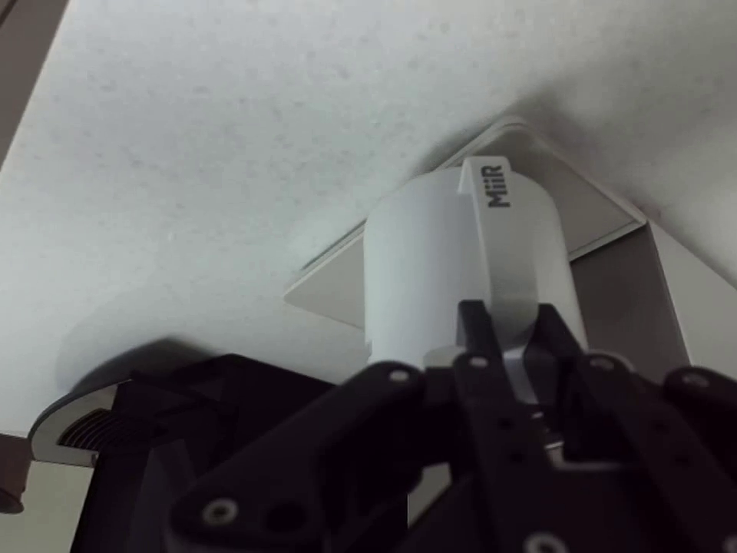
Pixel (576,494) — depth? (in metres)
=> Somewhere near 0.086 m.
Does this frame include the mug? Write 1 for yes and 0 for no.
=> 1
